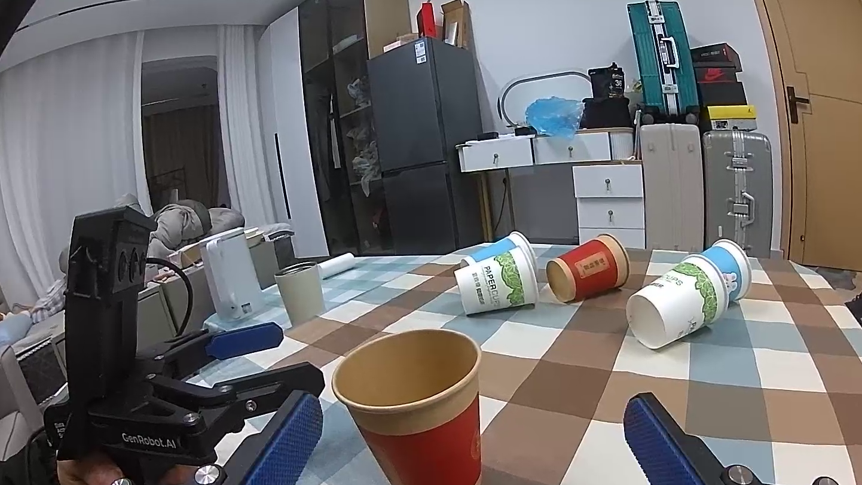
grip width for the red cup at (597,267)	0.061 m
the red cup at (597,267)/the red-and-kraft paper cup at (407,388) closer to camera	the red-and-kraft paper cup
